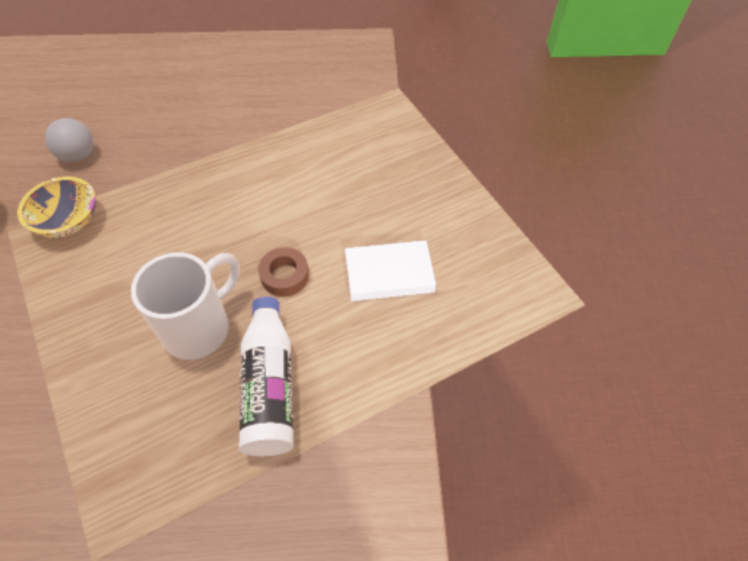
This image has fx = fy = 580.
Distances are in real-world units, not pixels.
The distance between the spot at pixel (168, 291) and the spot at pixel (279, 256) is 13 cm.
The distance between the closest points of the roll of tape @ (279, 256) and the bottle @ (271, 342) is 2 cm.
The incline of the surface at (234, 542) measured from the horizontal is 0°.
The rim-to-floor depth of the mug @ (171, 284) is 9 cm.
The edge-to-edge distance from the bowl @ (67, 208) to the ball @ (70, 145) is 4 cm.
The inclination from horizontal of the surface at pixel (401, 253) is 0°.
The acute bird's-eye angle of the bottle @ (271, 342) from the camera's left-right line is 84°.
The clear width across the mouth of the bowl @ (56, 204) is 8 cm.
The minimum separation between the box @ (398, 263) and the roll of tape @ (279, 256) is 5 cm.
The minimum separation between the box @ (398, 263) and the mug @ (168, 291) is 12 cm.
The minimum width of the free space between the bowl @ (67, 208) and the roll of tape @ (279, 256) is 22 cm.
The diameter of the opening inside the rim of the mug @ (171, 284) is 7 cm.
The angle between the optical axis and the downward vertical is 33°.
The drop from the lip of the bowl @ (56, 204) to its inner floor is 3 cm.
